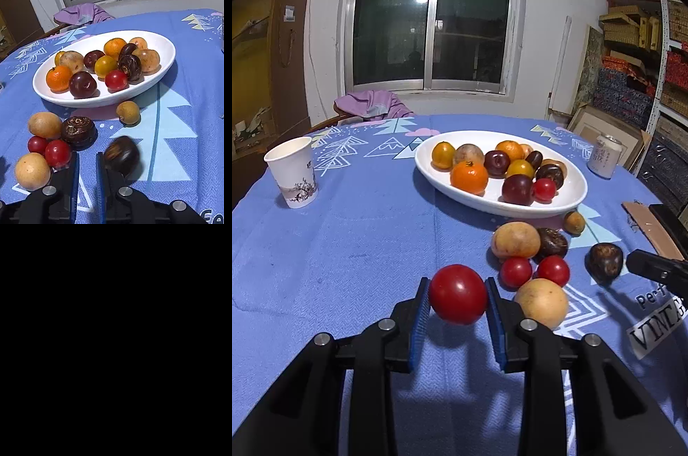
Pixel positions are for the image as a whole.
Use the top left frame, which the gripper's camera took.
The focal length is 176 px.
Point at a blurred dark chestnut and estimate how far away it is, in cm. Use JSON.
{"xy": [122, 155], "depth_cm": 13.3}
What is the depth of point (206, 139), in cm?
15.4
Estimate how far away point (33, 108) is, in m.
0.303
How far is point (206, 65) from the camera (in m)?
0.244
